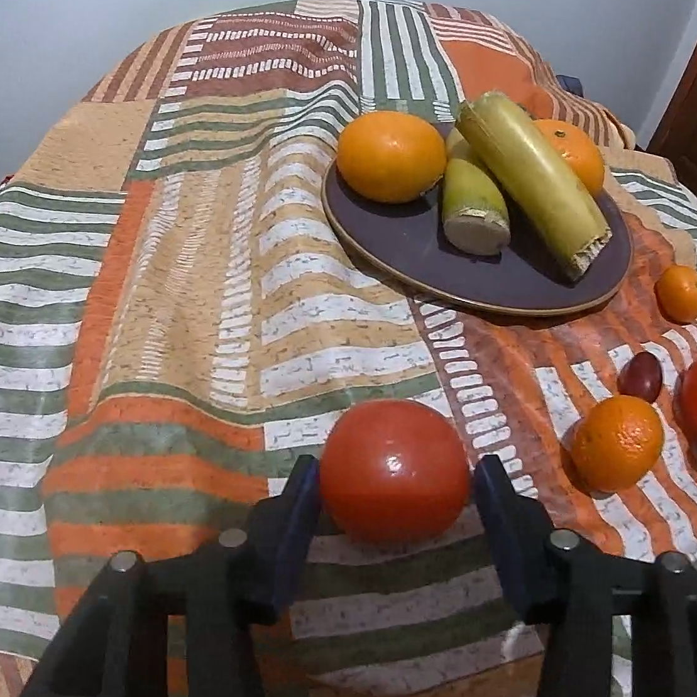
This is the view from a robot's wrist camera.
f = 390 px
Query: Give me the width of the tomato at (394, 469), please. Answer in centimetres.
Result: 4.3 centimetres
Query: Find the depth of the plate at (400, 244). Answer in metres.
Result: 0.190 metres
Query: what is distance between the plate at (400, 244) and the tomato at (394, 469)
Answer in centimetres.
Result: 12.7 centimetres
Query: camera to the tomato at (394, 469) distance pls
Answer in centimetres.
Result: 9.9 centimetres
